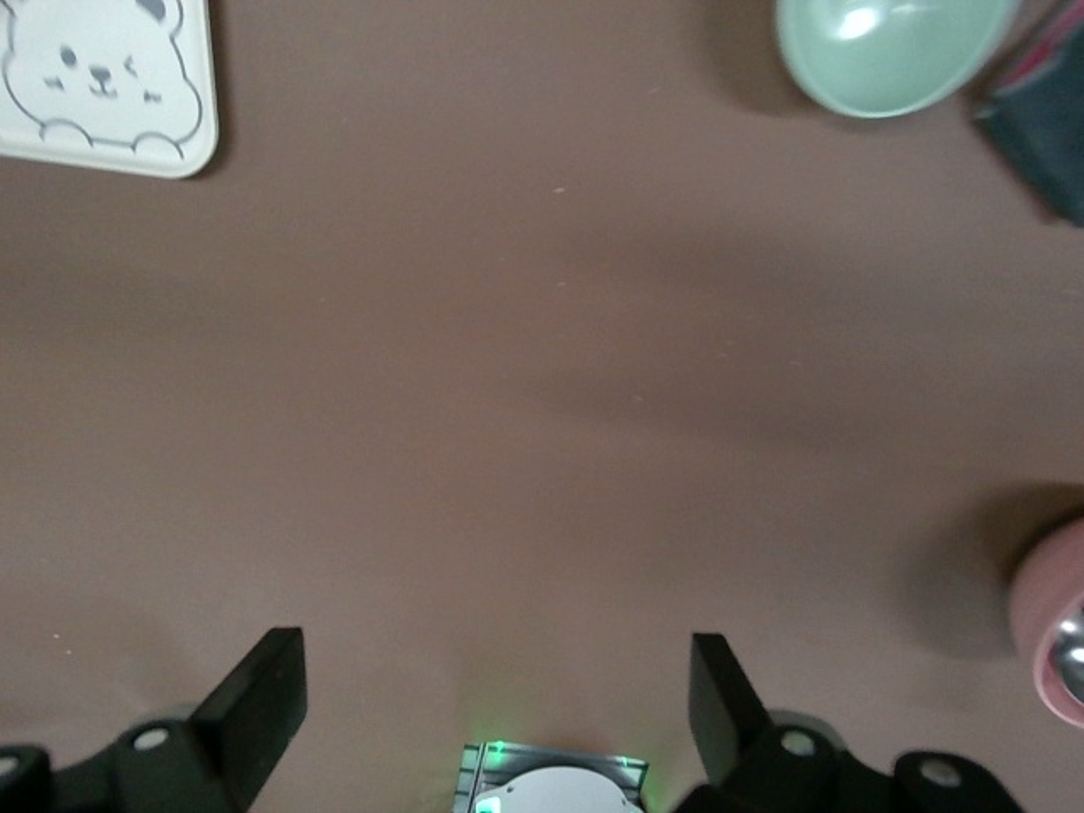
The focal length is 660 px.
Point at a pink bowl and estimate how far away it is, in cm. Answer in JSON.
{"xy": [1047, 585], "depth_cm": 49.8}
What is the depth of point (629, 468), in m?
0.525
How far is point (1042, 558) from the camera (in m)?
0.518
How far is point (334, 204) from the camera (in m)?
0.433
